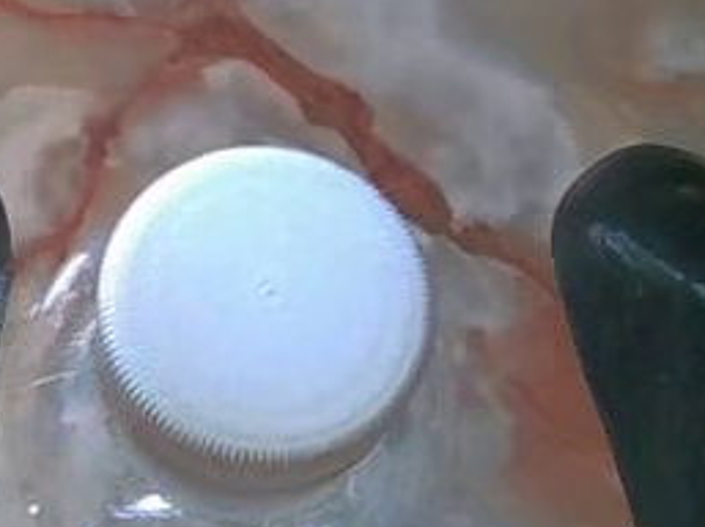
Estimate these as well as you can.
### how wide the white cap at [264, 306] is?
The white cap at [264, 306]: about 2.9 cm.

### From this vantage point, how far off is the bottle at [231, 473]?
It's roughly 9.2 cm from the lens.

### How much distance separates the camera from the white cap at [264, 306]?
That's 9.4 cm.

